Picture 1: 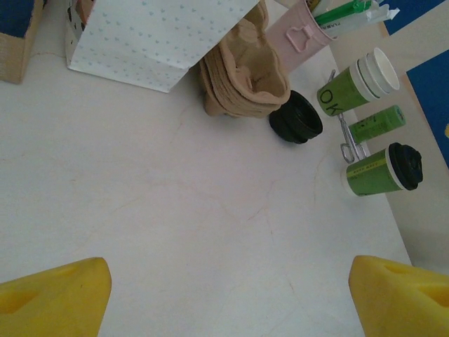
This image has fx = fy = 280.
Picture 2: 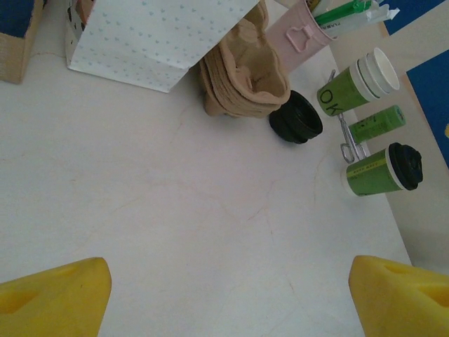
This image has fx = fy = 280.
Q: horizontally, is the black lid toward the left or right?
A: right
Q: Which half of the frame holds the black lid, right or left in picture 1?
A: right
